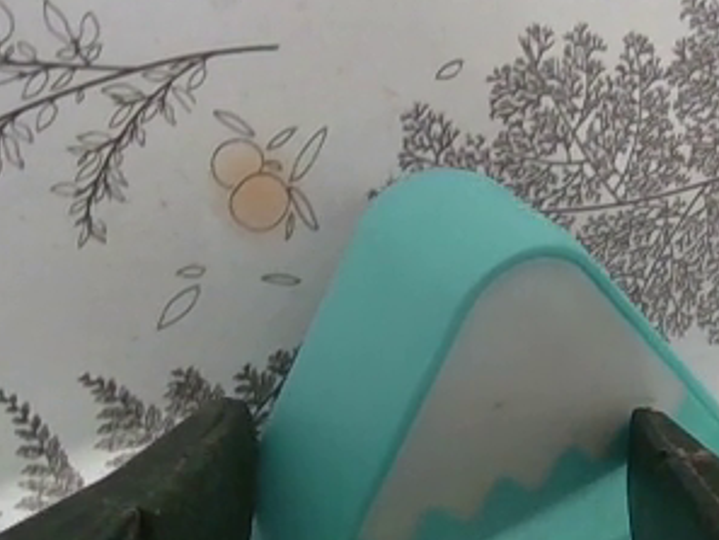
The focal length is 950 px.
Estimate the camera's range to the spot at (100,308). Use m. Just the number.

0.156

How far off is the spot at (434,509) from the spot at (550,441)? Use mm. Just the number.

20

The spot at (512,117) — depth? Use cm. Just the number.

17.6

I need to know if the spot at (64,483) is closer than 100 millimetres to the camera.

nope

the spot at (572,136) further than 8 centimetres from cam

yep

